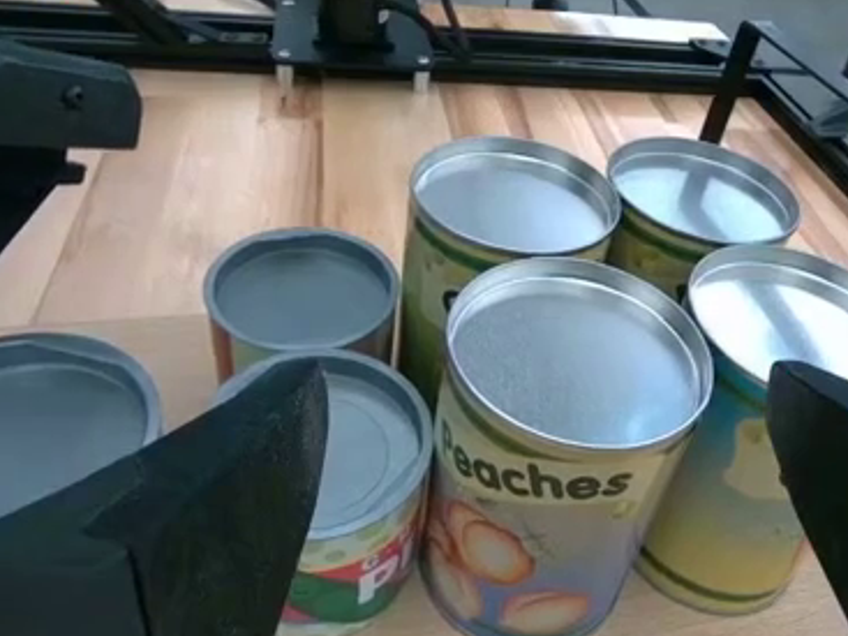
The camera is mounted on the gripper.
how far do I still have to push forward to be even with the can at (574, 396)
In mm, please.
60 mm
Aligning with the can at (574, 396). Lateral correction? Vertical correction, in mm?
right 10 mm, down 38 mm
